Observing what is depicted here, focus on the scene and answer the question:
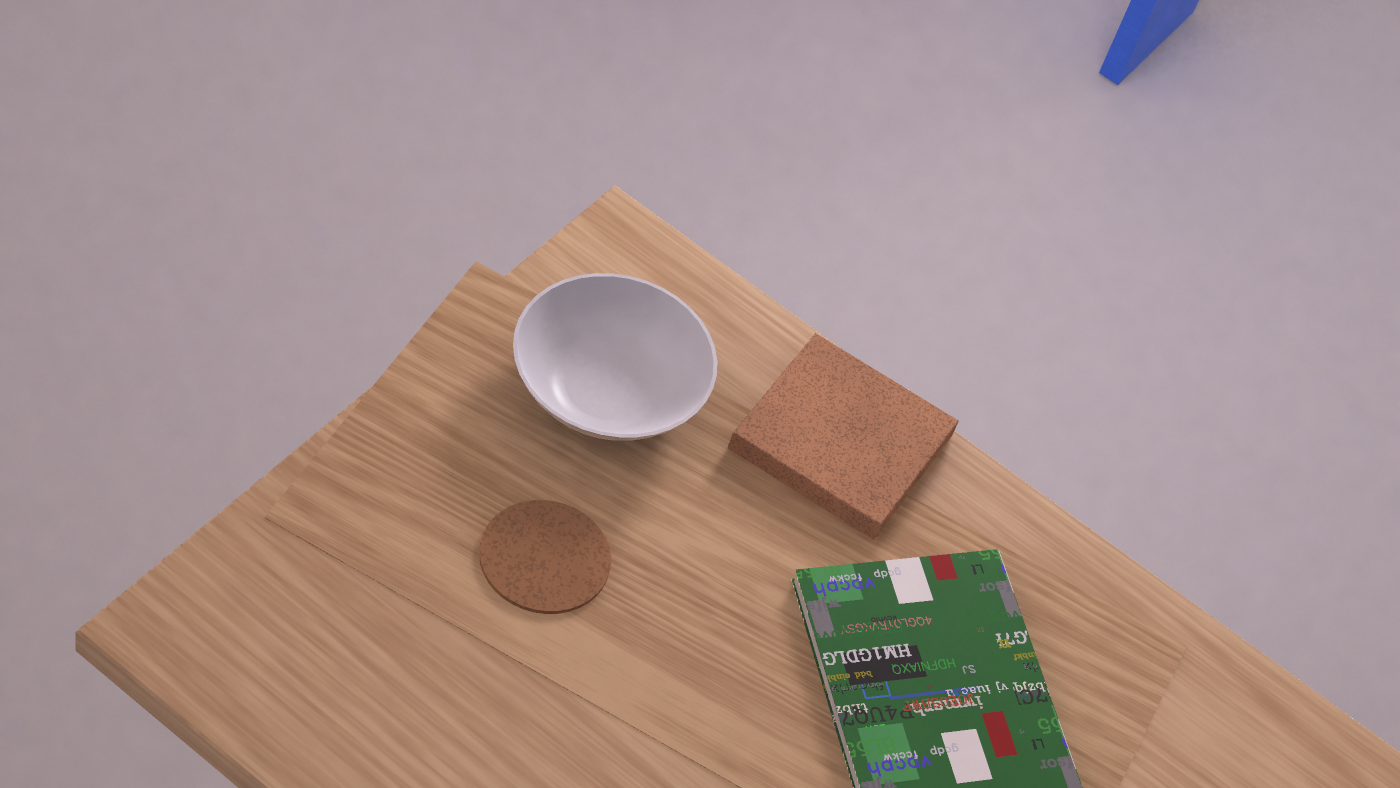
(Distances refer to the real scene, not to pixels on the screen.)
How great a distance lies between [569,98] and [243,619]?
1.688 metres

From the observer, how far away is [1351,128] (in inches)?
142.19

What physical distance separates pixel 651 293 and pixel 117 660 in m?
0.496

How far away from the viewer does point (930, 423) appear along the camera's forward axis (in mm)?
1961

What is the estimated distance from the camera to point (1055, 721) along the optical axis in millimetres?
1829

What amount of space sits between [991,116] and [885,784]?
6.091ft

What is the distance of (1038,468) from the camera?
3.137 meters

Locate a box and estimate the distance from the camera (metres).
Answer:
(843, 435), 1.938 metres

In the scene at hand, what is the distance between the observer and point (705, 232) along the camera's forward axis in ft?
10.717

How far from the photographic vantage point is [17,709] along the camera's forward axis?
268.6cm

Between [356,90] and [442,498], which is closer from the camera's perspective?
[442,498]

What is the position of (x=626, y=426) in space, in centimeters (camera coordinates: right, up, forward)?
(-5.5, -2.4, 192.5)

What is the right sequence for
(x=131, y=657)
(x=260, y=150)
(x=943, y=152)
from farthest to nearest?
(x=943, y=152) > (x=260, y=150) > (x=131, y=657)

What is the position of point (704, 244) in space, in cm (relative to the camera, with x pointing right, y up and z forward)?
(0.6, 19.0, 325.4)

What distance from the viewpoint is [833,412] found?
194.9cm

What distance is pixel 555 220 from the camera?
3.231m

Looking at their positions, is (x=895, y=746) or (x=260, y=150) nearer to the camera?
(x=895, y=746)

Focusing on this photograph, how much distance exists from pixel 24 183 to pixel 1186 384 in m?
1.466

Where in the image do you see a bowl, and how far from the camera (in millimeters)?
[614,356], 1964 millimeters
